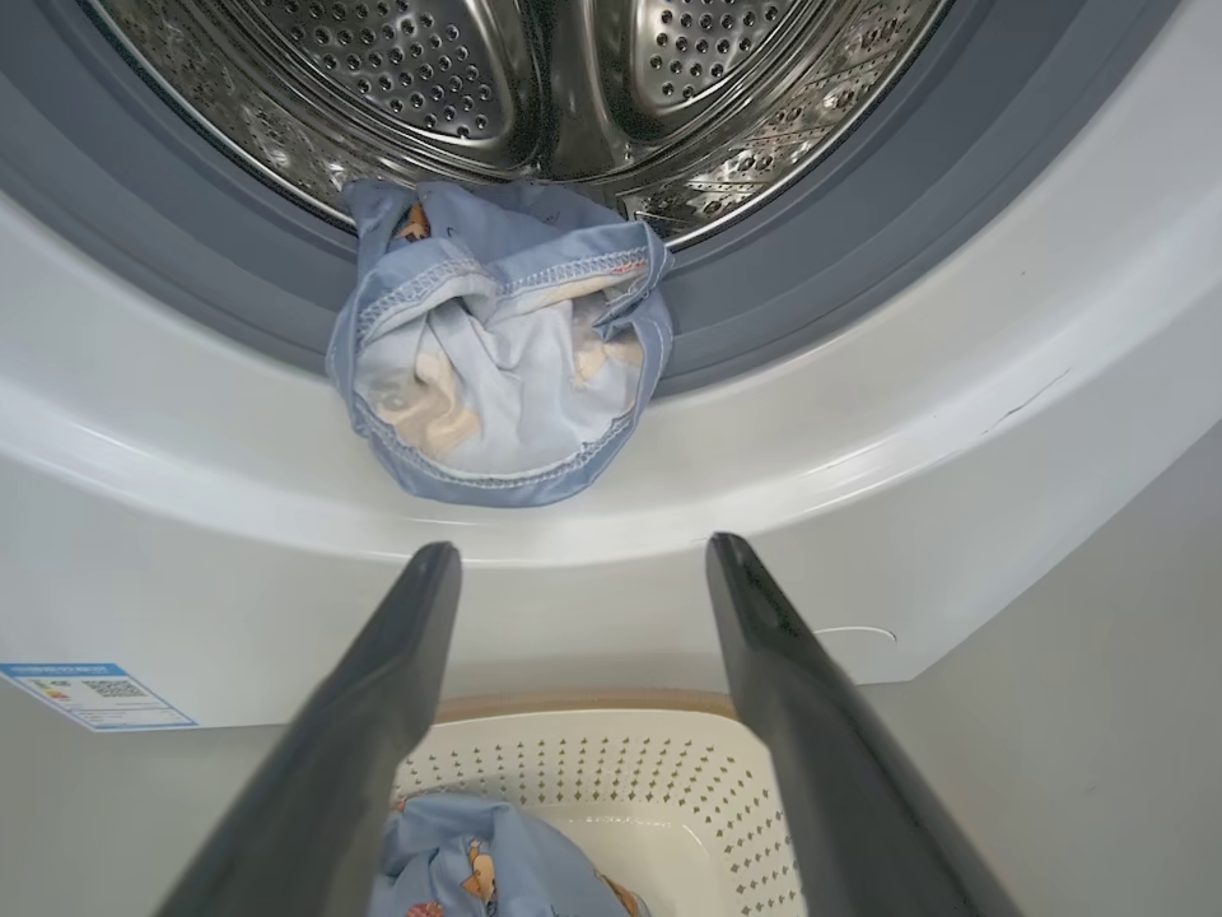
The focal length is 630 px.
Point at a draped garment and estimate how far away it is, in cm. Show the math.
Position in the image: (499, 369)
Edge pixels: (334, 327), (667, 361)
Span in the image = sqrt((667 - 334)**2 + (361 - 327)**2) = 335 px
Actual span ~ 10.1 cm
Depth = focal length * actual span / span in the image = 630 * 10.1 / 335 = 19.0 cm
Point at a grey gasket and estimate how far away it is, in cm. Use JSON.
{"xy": [208, 268], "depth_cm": 16.8}
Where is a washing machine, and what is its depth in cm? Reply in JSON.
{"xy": [41, 510], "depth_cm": 20.3}
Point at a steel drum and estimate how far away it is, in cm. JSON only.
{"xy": [499, 77], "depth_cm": 43.1}
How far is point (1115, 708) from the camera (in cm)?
44.8
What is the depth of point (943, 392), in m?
0.229
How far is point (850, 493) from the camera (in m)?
0.252
